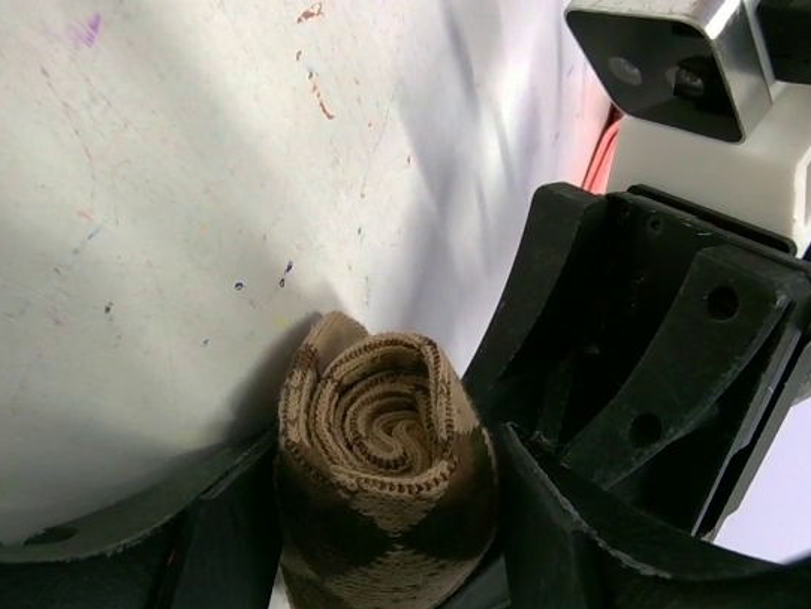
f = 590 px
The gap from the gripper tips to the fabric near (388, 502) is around thirty-nine millimetres.
